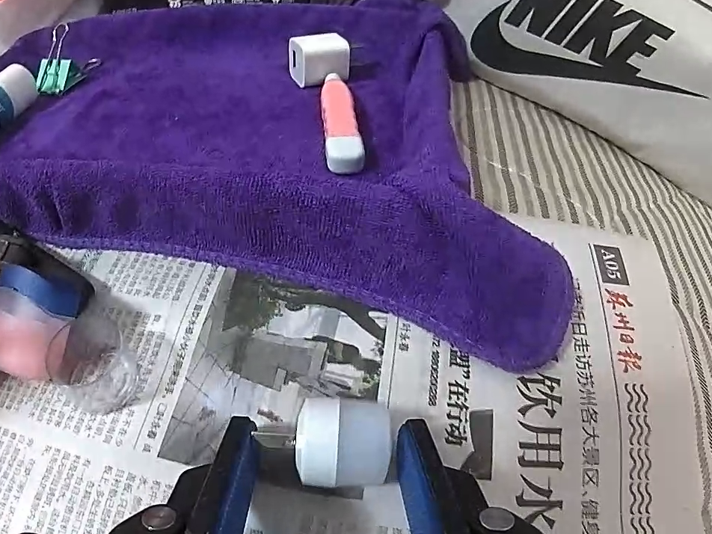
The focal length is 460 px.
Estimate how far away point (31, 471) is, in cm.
11.6
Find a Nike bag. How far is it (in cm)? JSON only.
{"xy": [640, 23], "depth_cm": 16.6}
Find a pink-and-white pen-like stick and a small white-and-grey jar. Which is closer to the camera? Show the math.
Pink-and-white pen-like stick: pixel (342, 124), depth: about 19.8 cm
Small white-and-grey jar: pixel (345, 442), depth: about 10.9 cm
Depths: 10.9 < 19.8
Closer to the camera: small white-and-grey jar
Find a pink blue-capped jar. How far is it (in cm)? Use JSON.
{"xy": [31, 322], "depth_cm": 12.3}
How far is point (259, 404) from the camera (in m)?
0.135
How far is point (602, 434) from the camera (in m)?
0.124
